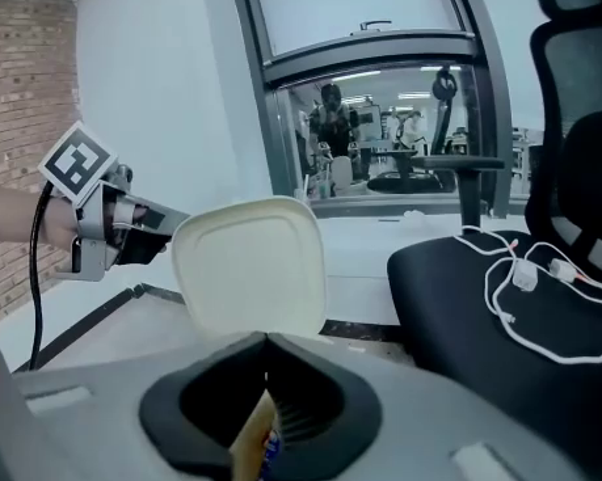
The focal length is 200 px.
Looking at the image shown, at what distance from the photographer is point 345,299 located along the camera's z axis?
2.209 ft

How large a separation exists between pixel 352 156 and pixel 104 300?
1.644m

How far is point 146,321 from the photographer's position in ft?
2.796

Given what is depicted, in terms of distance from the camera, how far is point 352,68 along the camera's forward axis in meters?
0.622

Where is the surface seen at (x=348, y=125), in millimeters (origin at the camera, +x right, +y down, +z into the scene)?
(211, -482, 764)

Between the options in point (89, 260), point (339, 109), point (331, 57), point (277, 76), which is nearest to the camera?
point (89, 260)

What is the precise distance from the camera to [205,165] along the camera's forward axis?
1.930ft

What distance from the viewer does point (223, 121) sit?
1.675 feet

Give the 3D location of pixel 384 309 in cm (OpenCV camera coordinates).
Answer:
(28.7, 23.3, 64.2)

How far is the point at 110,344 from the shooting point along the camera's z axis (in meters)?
0.680

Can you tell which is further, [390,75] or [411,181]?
[411,181]

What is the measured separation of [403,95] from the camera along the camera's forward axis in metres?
0.656

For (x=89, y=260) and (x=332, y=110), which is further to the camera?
(x=332, y=110)

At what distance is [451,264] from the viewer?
0.335m

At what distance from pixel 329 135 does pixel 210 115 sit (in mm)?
503

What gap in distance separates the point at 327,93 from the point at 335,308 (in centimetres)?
85.8

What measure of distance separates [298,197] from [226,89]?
0.424 meters

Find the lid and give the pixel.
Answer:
[248,268]

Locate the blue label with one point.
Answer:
(264,452)
